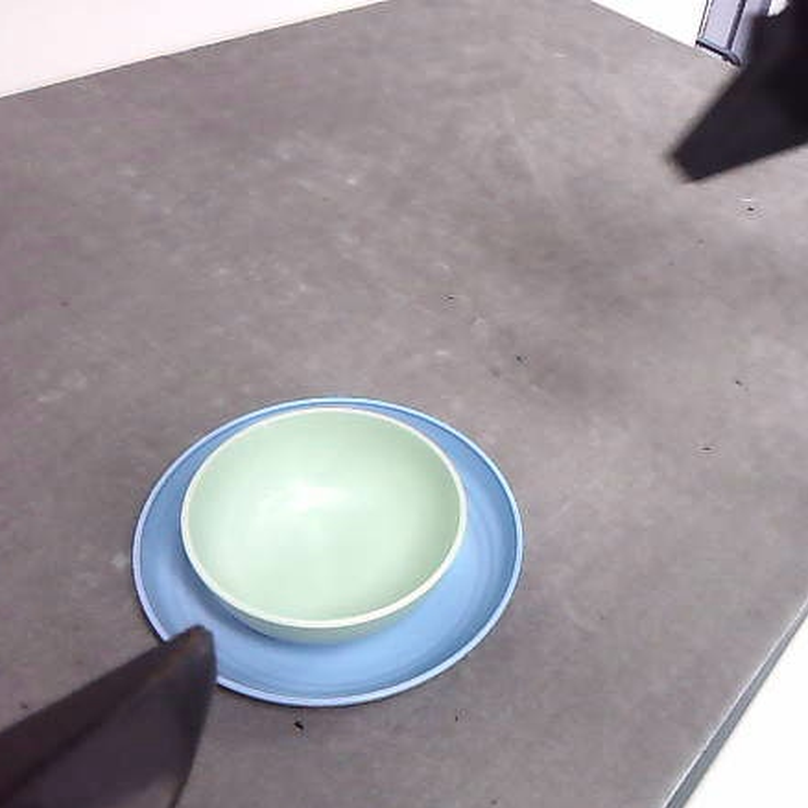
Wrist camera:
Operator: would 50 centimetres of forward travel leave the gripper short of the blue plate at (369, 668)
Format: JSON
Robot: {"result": false}
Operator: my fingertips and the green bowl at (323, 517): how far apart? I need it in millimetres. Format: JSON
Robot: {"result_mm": 376}
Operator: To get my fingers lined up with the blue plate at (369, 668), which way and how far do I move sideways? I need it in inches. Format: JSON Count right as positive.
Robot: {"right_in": -3.2}
